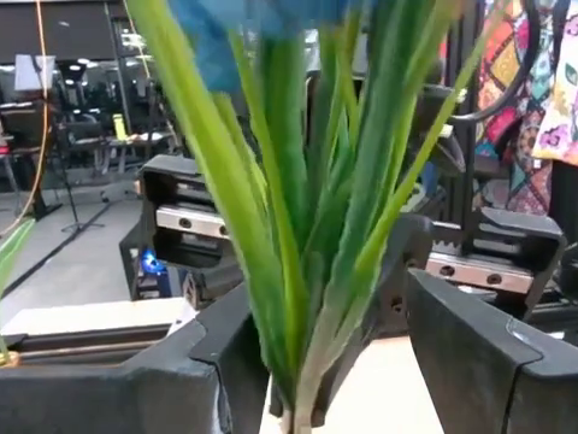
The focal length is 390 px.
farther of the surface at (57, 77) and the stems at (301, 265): The surface at (57, 77)
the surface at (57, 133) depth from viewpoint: 4075mm
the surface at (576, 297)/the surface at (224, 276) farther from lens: The surface at (576, 297)
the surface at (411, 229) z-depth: 147mm
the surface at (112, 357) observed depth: 603mm
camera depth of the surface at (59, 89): 4127mm
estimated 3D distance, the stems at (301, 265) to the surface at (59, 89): 4881mm
